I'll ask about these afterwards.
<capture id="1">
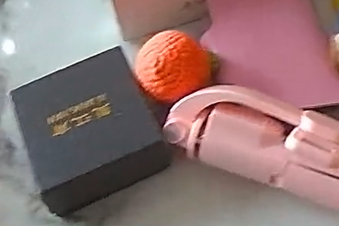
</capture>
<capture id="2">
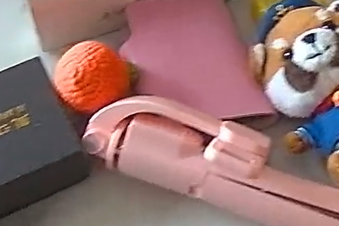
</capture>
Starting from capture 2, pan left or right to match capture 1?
left
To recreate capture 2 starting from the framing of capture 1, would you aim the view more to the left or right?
right
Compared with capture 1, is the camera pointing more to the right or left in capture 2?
right
